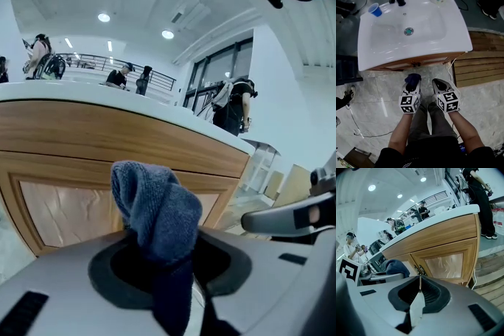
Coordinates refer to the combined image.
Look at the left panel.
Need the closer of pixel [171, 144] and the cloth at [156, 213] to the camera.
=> the cloth at [156, 213]
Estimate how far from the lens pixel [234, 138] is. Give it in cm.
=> 22.8 cm
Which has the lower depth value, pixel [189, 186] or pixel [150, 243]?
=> pixel [150, 243]
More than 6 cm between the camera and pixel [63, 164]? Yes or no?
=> yes
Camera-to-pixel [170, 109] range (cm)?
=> 15.3 cm
